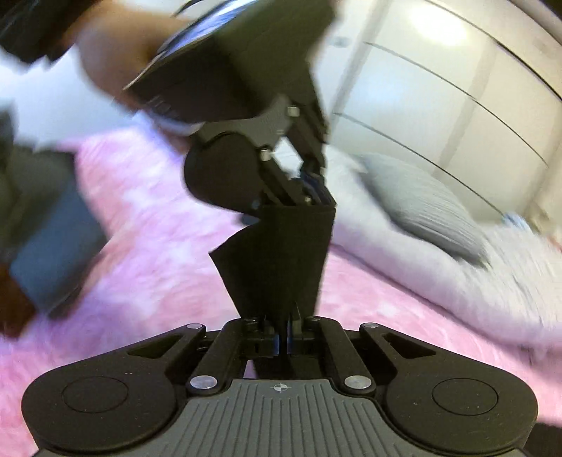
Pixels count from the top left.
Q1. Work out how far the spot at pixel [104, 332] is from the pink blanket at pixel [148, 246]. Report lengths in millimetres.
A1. approximately 154 millimeters

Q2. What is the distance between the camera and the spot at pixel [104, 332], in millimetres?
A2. approximately 241 millimeters

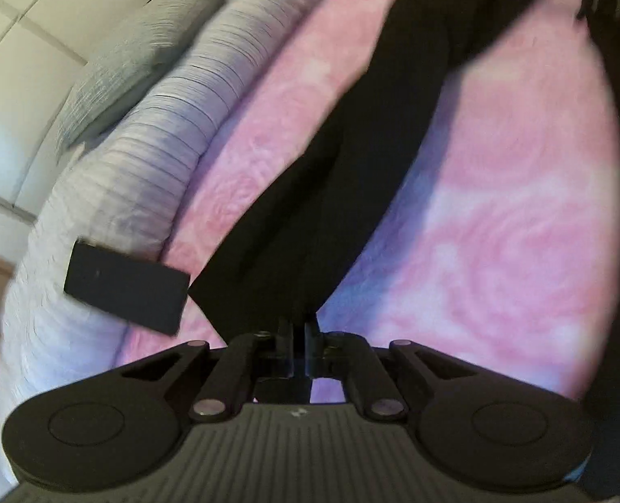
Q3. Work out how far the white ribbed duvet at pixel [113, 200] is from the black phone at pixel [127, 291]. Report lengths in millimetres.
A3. approximately 99 millimeters

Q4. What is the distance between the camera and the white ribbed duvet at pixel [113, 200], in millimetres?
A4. approximately 272 millimeters

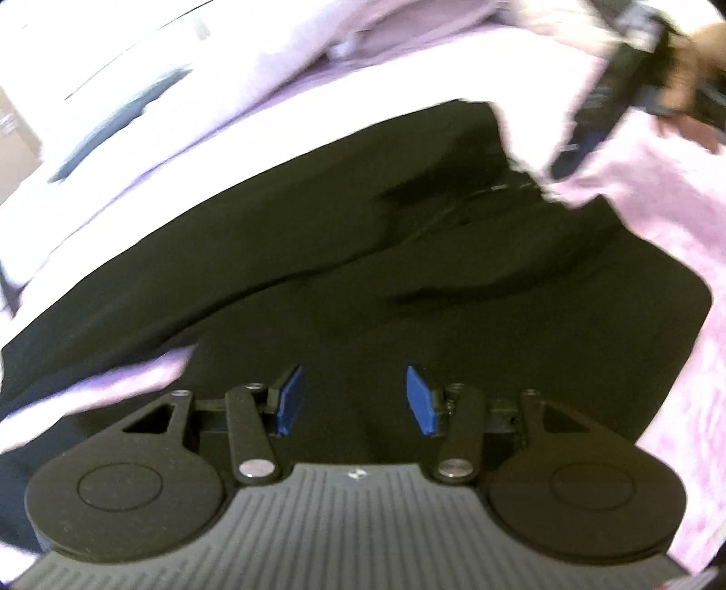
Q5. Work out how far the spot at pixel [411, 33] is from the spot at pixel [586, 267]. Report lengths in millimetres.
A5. approximately 454 millimeters

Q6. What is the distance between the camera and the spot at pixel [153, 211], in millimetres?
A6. approximately 431 millimeters

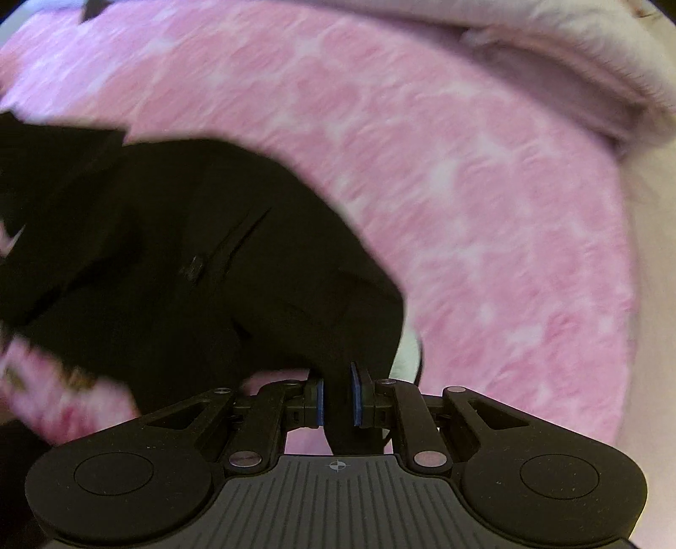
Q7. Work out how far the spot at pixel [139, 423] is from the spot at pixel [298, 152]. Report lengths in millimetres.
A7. approximately 348 millimeters

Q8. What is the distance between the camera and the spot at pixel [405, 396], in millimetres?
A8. approximately 87 millimeters

